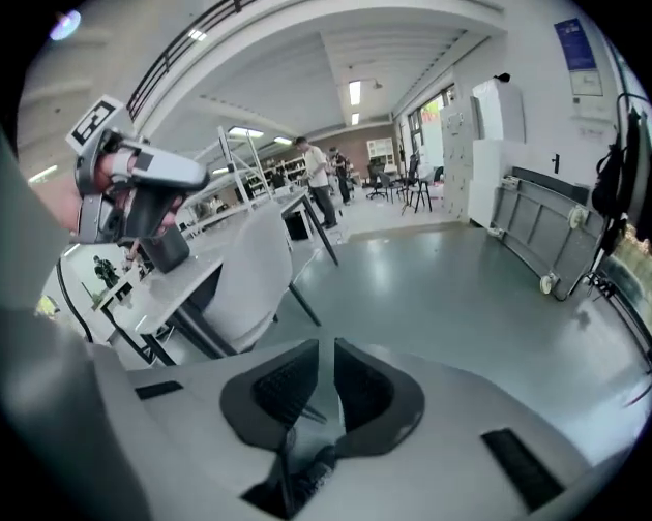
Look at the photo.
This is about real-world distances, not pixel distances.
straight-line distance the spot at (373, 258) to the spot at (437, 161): 373 centimetres.
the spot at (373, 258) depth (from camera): 138 centimetres.
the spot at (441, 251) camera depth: 121 centimetres.
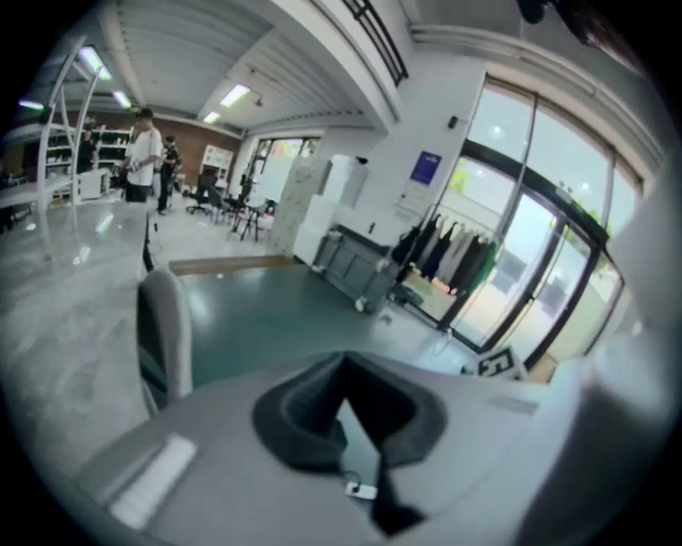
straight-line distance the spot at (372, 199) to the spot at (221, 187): 514 centimetres.
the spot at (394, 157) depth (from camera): 191 centimetres.
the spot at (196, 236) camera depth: 212 centimetres.
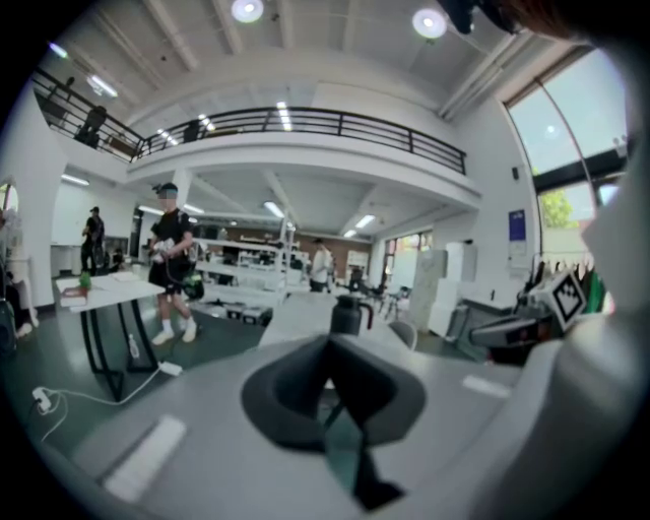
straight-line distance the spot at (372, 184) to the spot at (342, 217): 233 centimetres.
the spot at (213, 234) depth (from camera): 202 centimetres.
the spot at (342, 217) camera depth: 482 centimetres.
